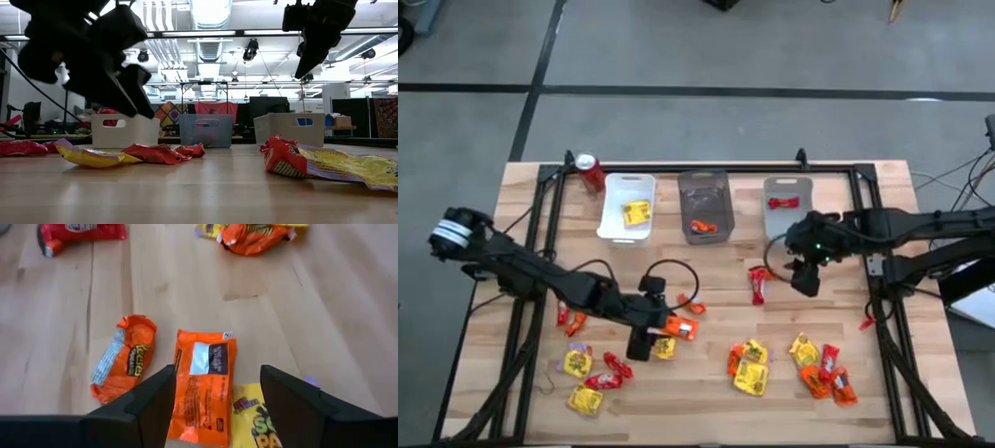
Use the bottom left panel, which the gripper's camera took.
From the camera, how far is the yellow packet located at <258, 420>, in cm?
14
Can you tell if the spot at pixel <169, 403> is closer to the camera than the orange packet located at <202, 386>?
Yes.
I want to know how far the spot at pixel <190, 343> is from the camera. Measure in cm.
17
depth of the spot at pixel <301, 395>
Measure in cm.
7
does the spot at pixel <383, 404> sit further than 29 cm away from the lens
No.
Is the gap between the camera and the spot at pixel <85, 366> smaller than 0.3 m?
Yes.
